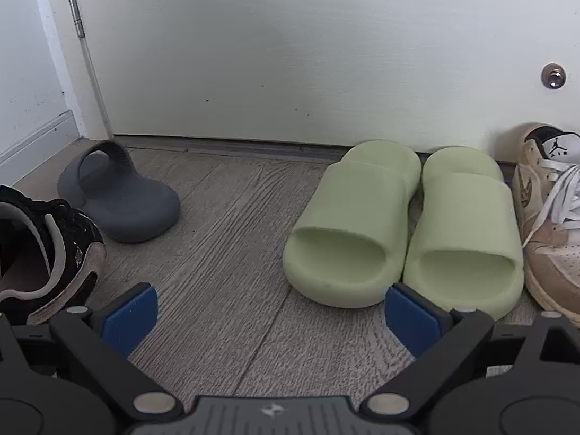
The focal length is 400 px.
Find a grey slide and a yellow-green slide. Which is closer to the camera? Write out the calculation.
Grey slide: at (134, 207), depth ≈ 46.9 cm
Yellow-green slide: at (344, 253), depth ≈ 33.8 cm
Comparison: 33.8 < 46.9
Closer to the camera: yellow-green slide
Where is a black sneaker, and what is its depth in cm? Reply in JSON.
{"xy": [61, 248], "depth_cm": 20.7}
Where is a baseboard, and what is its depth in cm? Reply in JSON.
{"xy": [37, 148], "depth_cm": 68.2}
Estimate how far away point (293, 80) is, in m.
0.516
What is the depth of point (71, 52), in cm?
64.7
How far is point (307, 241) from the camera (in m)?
0.359
